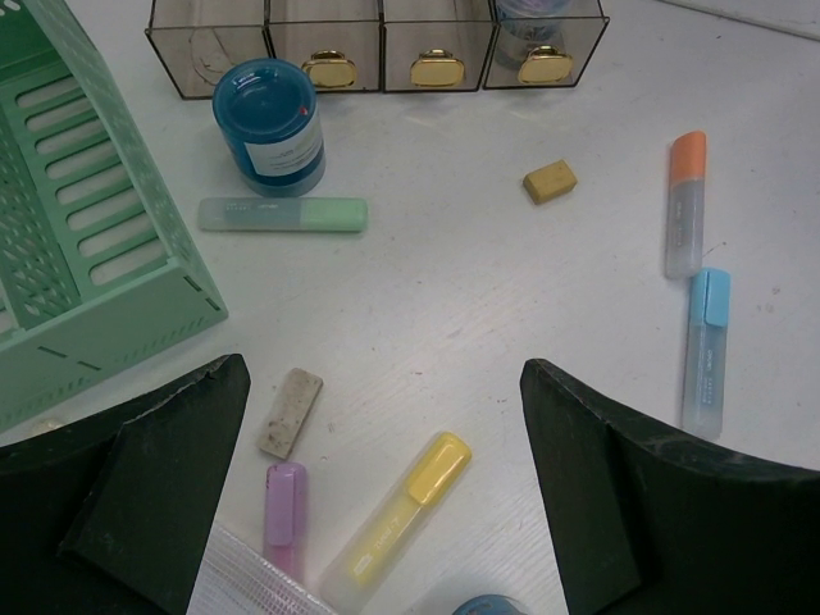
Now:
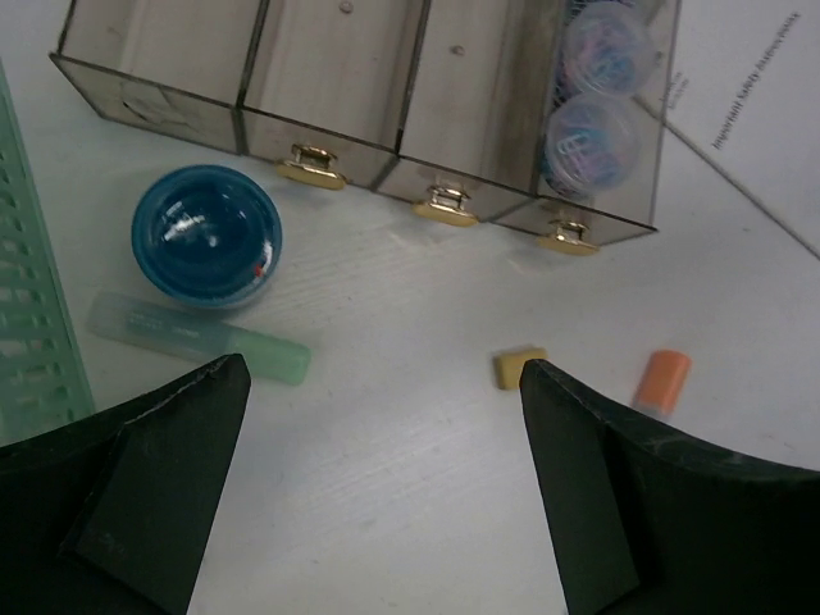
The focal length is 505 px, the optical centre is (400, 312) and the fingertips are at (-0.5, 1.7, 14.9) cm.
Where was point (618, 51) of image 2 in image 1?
out of view
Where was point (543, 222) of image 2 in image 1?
[519, 51]
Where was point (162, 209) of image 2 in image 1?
[229, 89]
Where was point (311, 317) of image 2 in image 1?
[361, 186]
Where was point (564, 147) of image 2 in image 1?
out of view
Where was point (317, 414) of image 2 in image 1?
[386, 256]
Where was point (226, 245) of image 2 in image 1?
[277, 99]
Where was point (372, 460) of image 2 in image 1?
[443, 282]
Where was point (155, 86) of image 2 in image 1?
[211, 29]
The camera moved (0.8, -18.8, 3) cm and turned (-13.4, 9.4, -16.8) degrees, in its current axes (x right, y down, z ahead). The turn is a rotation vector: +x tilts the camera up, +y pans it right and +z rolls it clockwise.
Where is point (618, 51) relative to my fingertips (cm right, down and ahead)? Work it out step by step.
Same point in image 1: out of view, so can't triangulate
Depth by eye ≈ 29.8 cm
Right of the camera ≈ 13.0 cm
Down from the camera ≈ -15.6 cm
Offset = (right, down, depth) - fingertips = (13.0, -15.6, 29.8) - (-0.5, 1.7, 14.9) = (13.5, -17.3, 14.9) cm
If I closed now, would that point be between the fingertips? no
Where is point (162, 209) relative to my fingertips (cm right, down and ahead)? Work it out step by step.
Same point in image 1: (229, 89)
Lens distortion: small
With the camera's turn undone = (229, 89) rotated by (13.4, -9.4, 16.8) degrees = (205, -160)
Disparity in y = -160 - 209 = -369 px
Pixels from centre = -160 - 312 = -472 px
Depth = (focal length · move down - pixels from centre · move ahead) / disparity = (505 · (-18.8) - (-472) · 3) / (-369) = (-9494 - (-1416)) / (-369) = -8078 / (-369) = 21.9 cm
Right of the camera = (x - centre x) · depth / focal length = (162 - 400) · 21.9 / 505 = -10.3 cm
Down from the camera = (y - centre y) · depth / focal length = (209 - 312) · 21.9 / 505 = -4.5 cm
Offset = (right, down, depth) - fingertips = (-10.3, -4.5, 21.9) - (-0.5, 1.7, 14.9) = (-9.8, -6.2, 7.0) cm
If I closed now, would that point be between the fingertips? no
